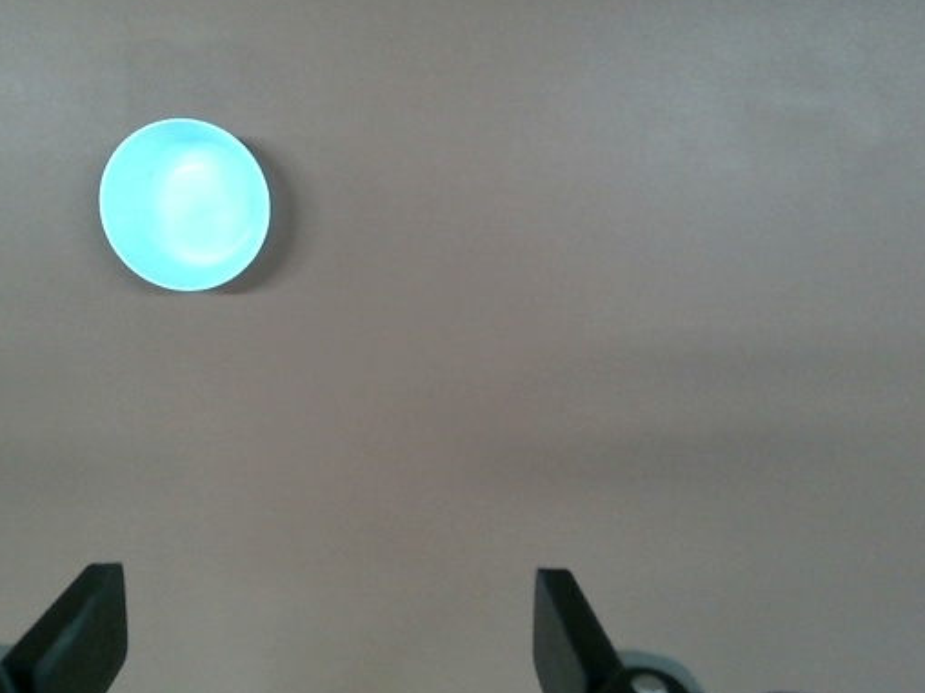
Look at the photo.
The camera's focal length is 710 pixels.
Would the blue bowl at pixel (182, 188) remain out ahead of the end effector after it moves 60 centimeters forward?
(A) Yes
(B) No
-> (B) No
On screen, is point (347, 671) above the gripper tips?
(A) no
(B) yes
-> (A) no
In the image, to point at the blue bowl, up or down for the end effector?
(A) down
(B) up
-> (B) up
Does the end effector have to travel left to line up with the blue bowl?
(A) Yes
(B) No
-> (A) Yes
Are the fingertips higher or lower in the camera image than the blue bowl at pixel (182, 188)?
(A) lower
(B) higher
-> (A) lower
